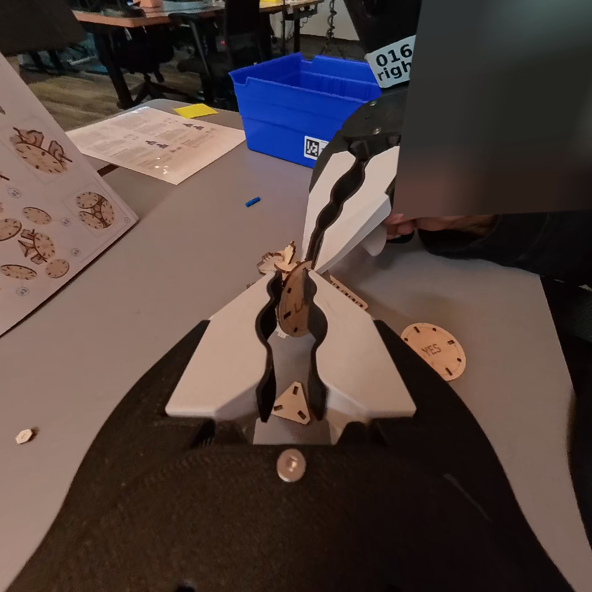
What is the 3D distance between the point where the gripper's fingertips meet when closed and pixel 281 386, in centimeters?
9.2

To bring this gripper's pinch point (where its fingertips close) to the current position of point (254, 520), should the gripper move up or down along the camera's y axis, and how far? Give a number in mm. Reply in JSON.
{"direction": "down", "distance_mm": 53}

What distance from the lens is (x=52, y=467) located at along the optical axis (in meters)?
0.153

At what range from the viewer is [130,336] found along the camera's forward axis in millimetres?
210

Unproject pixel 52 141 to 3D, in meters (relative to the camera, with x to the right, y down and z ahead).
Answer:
(-0.220, -0.140, 0.225)

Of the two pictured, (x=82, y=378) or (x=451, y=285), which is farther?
(x=451, y=285)

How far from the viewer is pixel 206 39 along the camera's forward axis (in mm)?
2111

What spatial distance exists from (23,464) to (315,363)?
208mm

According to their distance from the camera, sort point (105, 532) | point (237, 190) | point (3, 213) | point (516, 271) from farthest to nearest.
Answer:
1. point (237, 190)
2. point (516, 271)
3. point (3, 213)
4. point (105, 532)

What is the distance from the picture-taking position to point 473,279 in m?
0.265

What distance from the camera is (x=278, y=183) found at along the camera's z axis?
0.372 metres

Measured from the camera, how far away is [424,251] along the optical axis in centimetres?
29.4

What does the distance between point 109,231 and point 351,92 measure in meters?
0.472

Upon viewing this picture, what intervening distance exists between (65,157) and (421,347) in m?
0.368

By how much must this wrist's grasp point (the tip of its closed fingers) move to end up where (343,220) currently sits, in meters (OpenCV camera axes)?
(0.029, -0.032, 0.002)

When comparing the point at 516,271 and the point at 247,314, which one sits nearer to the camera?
the point at 247,314

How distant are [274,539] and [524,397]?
0.775 ft

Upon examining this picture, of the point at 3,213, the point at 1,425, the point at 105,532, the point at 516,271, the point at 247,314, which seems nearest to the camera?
the point at 105,532

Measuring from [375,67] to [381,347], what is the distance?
0.209 meters

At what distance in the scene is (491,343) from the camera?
21.9cm

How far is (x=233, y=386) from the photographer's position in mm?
70

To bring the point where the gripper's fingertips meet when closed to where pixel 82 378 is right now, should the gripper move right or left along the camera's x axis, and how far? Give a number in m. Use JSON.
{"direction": "left", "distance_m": 0.161}

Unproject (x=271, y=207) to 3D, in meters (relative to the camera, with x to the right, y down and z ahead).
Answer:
(-0.033, -0.118, 0.333)

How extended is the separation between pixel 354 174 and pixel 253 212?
177 mm

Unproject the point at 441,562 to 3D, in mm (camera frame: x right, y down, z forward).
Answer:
(23, 42, 39)

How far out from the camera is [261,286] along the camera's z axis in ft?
0.376

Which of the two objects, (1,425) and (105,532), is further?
(1,425)
